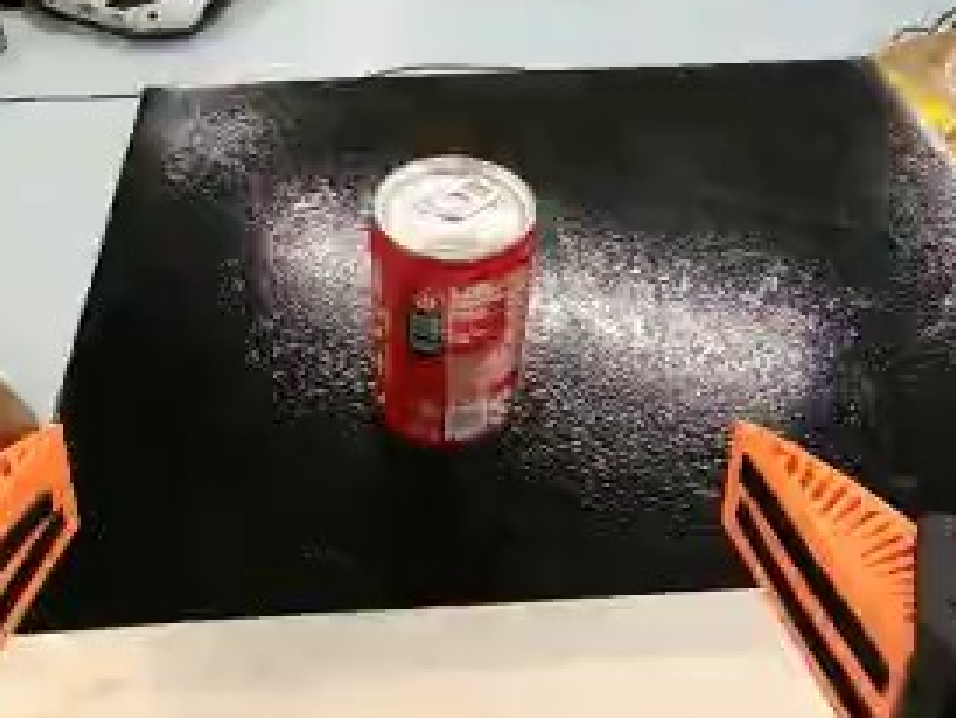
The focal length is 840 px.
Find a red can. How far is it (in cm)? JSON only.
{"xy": [453, 215], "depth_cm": 28.2}
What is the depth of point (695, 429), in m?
0.338
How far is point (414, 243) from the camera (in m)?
0.272
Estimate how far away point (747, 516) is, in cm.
17.1
